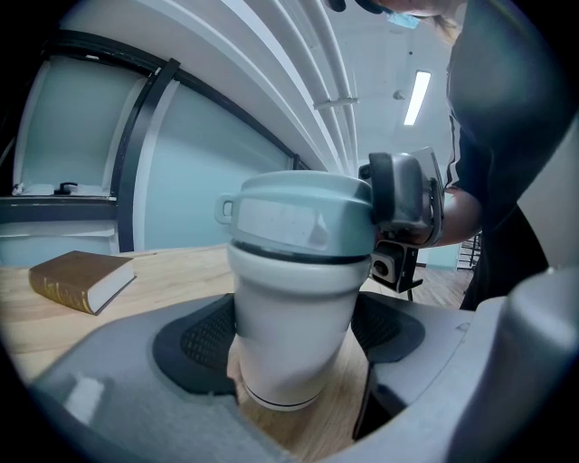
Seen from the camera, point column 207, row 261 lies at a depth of 40 cm.
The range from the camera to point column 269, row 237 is 5 cm.
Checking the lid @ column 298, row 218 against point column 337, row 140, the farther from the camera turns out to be point column 337, row 140.
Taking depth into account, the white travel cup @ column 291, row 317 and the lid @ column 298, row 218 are 4 cm apart.
